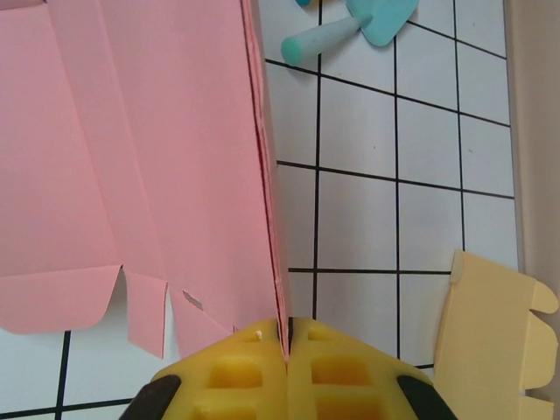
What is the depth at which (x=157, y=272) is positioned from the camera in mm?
188

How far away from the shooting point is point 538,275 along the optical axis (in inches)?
17.89

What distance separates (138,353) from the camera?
0.859 ft

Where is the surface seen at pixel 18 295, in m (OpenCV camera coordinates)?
(-0.154, 0.048, 0.201)

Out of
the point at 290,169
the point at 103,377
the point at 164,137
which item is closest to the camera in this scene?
the point at 164,137

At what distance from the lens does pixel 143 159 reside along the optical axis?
0.153 meters

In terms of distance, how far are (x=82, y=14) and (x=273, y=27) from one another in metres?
0.228

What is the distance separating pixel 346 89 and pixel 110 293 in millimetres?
295

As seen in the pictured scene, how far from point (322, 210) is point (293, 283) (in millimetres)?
76

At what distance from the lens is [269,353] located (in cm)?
7.2

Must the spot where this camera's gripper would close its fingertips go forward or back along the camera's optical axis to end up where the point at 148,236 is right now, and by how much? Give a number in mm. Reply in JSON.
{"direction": "forward", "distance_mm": 85}

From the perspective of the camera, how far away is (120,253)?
0.211m

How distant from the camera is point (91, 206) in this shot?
199mm

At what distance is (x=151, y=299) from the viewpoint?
19.7 cm

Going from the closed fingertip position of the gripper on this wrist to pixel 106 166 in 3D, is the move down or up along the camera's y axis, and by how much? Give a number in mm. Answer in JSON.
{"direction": "up", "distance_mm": 60}

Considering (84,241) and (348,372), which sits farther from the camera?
(84,241)

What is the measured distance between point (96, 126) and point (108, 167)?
0.071 ft

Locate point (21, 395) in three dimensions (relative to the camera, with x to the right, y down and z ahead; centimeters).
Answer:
(-17.4, 12.2, 23.1)

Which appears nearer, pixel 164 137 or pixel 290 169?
pixel 164 137

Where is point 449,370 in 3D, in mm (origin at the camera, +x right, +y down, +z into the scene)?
(186, 172, 375)

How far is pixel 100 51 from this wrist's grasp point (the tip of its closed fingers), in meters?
0.143

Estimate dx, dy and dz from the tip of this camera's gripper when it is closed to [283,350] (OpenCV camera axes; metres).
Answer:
(-0.001, -0.006, -0.020)

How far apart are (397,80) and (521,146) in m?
0.222

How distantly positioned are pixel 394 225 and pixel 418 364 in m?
0.150

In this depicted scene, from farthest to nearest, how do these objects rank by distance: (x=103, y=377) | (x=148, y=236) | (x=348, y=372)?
(x=103, y=377) > (x=148, y=236) > (x=348, y=372)

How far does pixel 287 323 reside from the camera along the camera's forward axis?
0.078 metres
